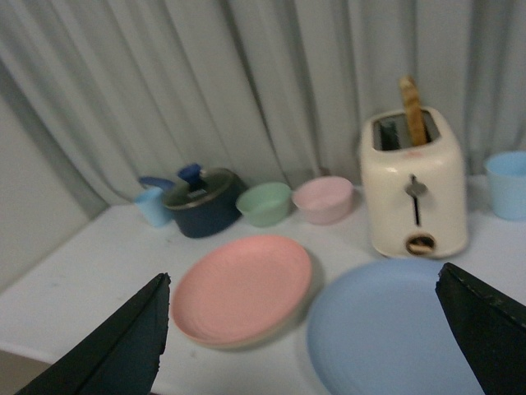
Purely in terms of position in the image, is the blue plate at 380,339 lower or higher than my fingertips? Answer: lower
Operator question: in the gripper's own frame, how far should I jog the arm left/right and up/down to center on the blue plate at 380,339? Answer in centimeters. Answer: 13.2 centimeters right, 26.8 centimeters down
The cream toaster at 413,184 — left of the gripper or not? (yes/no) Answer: no
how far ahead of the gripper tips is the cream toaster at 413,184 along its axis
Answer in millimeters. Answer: about 281 millimeters
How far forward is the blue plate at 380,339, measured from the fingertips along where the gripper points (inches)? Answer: about 7.1 inches
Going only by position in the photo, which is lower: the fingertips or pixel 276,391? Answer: pixel 276,391
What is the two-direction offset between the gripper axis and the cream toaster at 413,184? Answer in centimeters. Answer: 17.5 centimeters right, 11.3 centimeters down
